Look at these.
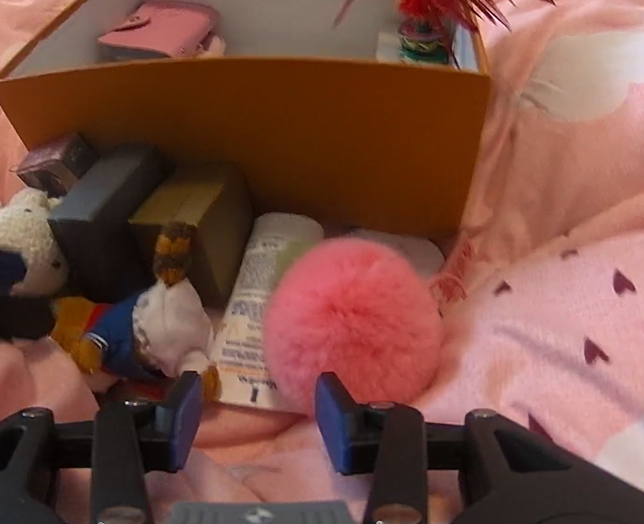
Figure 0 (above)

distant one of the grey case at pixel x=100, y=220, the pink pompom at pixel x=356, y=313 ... The grey case.
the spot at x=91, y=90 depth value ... 9.1 inches.
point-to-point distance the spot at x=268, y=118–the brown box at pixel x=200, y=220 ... 2.5 inches.
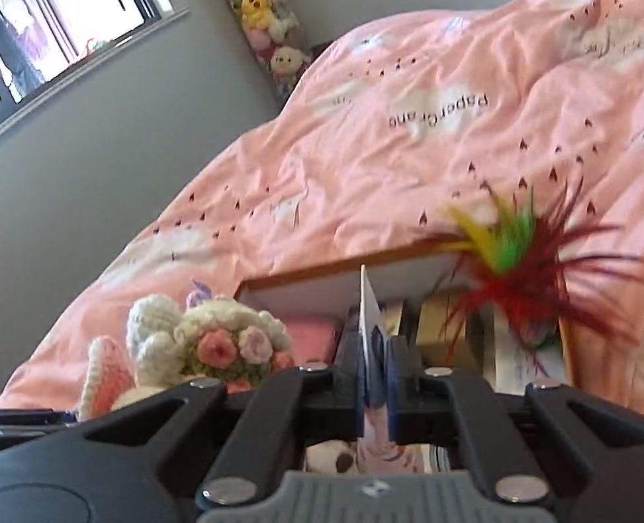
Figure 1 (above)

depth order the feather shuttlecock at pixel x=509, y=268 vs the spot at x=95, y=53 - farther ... The spot at x=95, y=53.
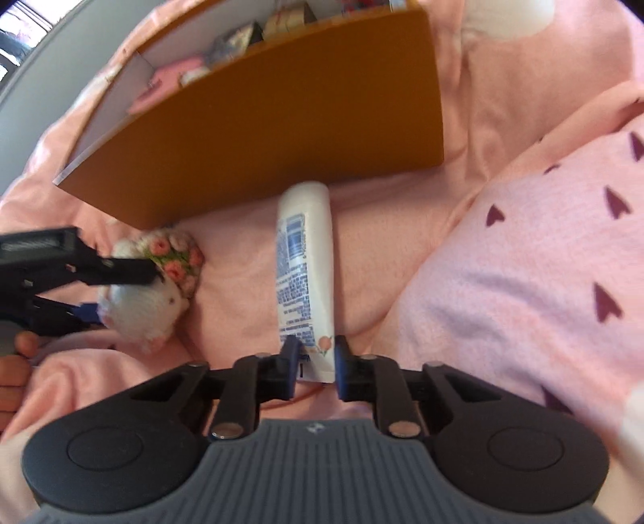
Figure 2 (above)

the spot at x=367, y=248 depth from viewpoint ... 7.1 inches.
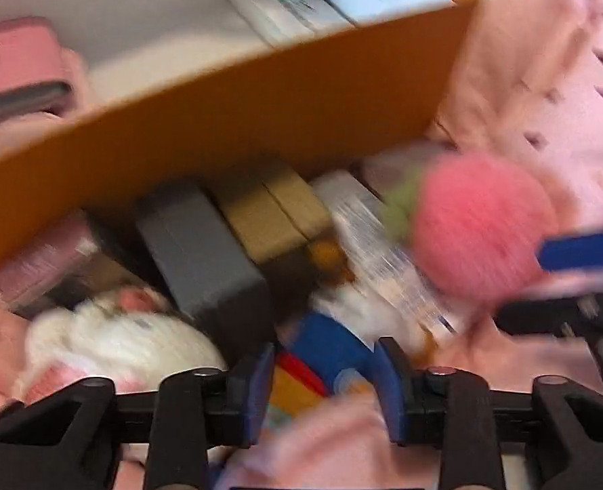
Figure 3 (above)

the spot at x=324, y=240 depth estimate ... 9.1 inches.
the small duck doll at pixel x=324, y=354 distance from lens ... 8.6 inches.
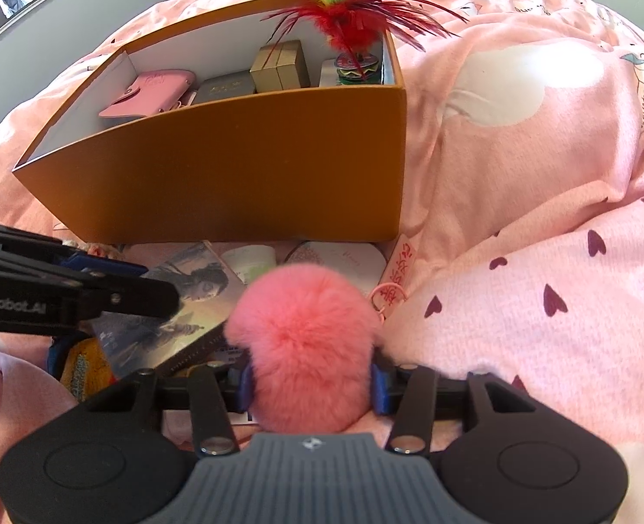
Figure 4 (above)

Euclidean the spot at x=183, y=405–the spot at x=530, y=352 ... 4.7 inches.
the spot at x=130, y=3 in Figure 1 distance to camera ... 78.4 inches.
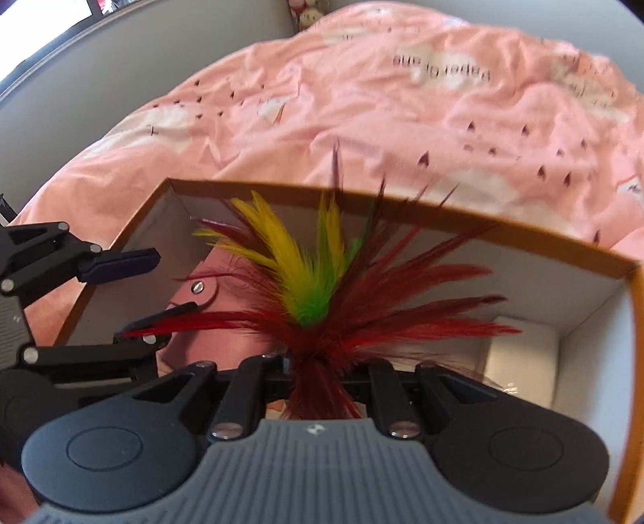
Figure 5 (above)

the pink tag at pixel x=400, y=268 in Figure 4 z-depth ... 8.2 inches.
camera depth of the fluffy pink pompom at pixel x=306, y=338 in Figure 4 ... 4.4 inches.
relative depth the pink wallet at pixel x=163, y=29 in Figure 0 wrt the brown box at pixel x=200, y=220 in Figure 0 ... 5.0 inches.
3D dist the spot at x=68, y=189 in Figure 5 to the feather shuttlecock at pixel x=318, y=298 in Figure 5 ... 13.8 inches.
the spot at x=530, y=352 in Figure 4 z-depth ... 4.0 inches.
